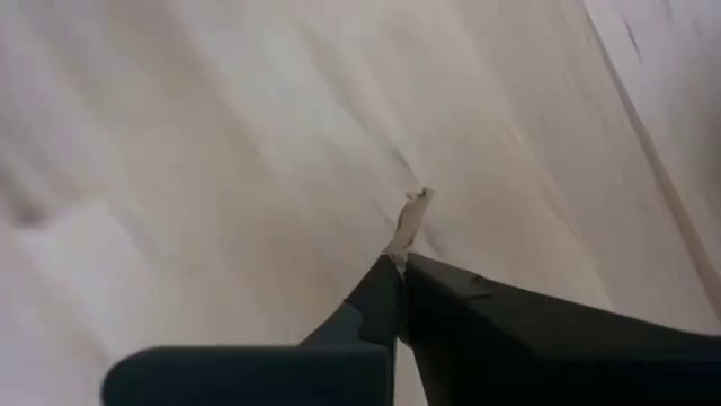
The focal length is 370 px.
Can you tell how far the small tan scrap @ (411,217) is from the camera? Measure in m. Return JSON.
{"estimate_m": 0.140}
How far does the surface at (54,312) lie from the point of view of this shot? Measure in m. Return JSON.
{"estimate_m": 0.136}
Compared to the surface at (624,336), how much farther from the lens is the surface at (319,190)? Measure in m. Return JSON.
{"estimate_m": 0.089}
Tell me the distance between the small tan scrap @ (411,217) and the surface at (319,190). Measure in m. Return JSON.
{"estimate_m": 0.037}
